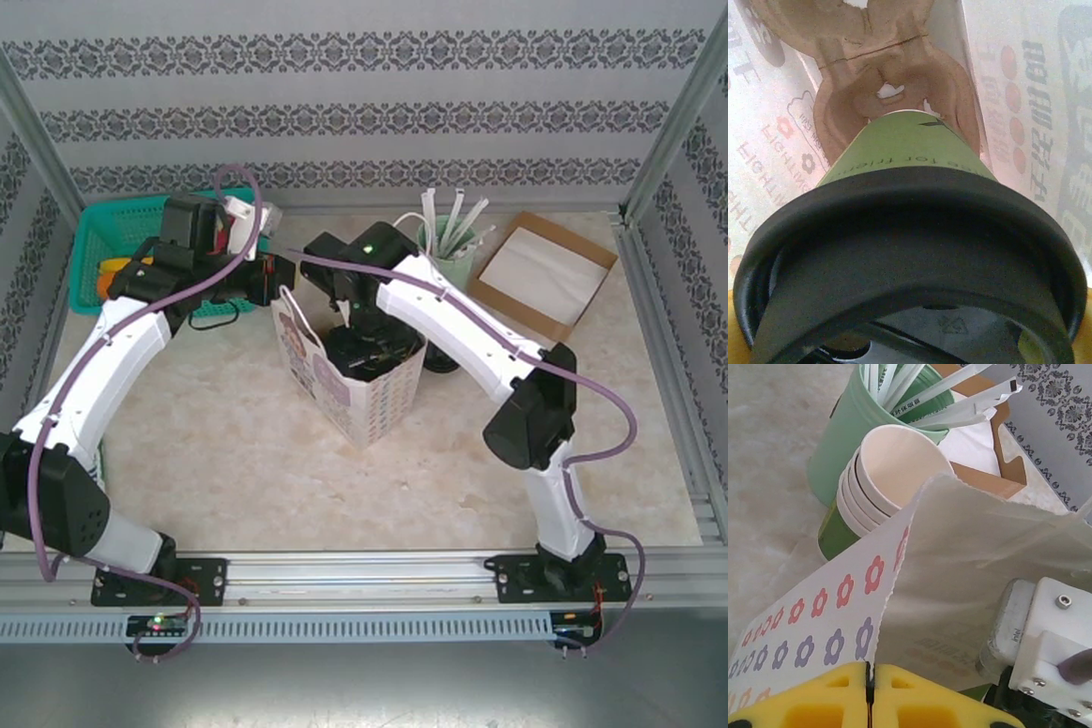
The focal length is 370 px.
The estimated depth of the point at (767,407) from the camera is 0.45 metres.
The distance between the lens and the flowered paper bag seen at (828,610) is 0.14 metres.
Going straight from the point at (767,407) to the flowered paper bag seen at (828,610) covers 0.39 metres.
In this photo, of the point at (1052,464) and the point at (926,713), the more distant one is the point at (1052,464).
